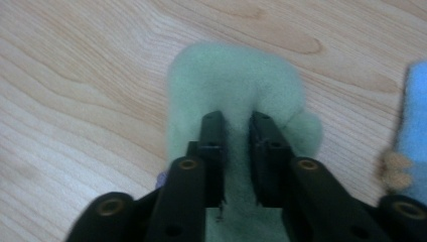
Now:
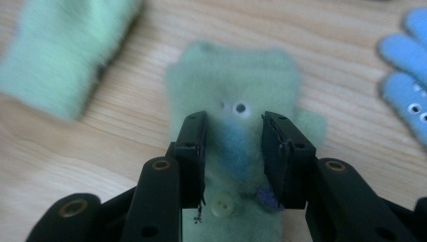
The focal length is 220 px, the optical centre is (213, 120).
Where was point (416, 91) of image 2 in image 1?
out of view
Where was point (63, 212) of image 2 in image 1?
on the gripper
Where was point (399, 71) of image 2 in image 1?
out of view
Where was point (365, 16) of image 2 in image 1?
out of view
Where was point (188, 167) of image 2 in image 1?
on the gripper
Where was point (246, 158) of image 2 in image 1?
moved
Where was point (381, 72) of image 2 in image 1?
out of view
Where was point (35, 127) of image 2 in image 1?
out of view
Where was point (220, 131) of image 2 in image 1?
moved
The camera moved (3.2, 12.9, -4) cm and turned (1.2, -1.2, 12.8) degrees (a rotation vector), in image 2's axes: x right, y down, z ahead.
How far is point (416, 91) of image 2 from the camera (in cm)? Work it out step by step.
In image 1: out of view, so can't triangulate
Depth ≈ 11.9 cm
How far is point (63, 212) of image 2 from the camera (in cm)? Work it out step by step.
In image 1: it moves with the camera, so can't triangulate
Depth ≈ 5.1 cm
